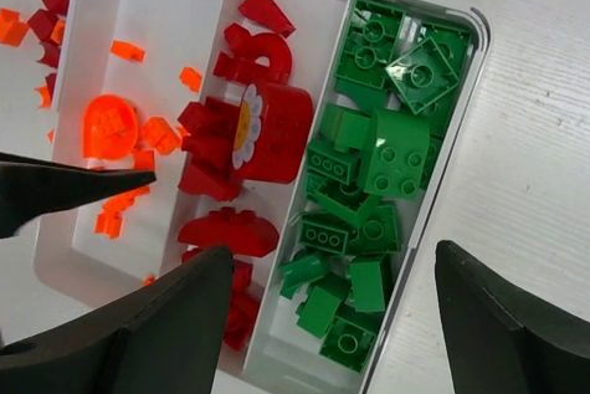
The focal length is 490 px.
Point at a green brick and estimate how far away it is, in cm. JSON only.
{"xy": [399, 137], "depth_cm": 27.2}
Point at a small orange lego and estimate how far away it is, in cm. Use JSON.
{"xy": [6, 27], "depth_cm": 37.2}
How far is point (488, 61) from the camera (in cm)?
30.6
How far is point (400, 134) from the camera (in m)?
0.272
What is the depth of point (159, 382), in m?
0.093
